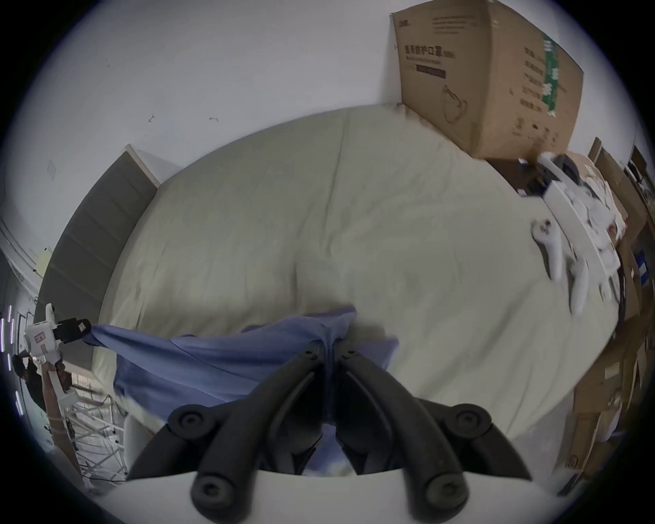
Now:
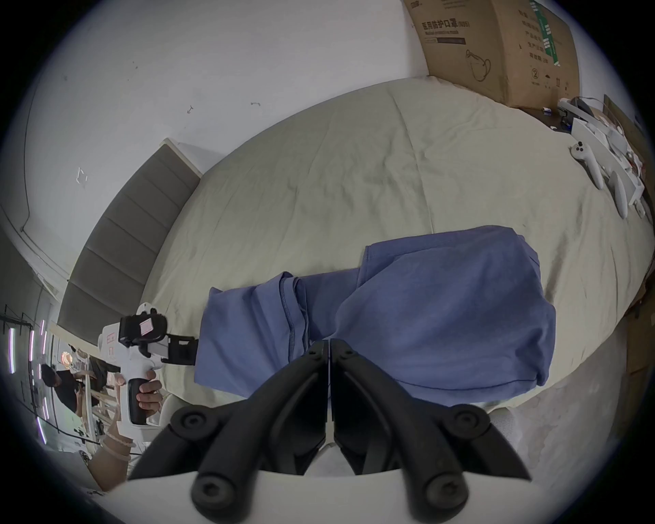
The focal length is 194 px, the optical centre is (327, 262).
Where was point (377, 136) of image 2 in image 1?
[301, 199]
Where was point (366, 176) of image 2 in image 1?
[271, 261]
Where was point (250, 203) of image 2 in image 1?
[182, 256]
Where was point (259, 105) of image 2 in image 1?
[218, 120]
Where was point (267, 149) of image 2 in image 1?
[212, 181]
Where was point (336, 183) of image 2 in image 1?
[246, 261]
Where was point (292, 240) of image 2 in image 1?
[204, 318]
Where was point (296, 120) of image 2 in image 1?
[248, 145]
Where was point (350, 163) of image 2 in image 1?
[264, 237]
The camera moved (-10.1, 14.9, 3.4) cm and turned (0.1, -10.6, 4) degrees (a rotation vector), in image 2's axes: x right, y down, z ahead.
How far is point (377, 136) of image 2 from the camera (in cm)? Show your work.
Match in image 1: (301, 199)
Lens distortion: too large to triangulate
Depth ≈ 36.3 cm
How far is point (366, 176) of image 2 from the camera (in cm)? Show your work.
Match in image 1: (271, 261)
Lens distortion: too large to triangulate
Depth ≈ 30.4 cm
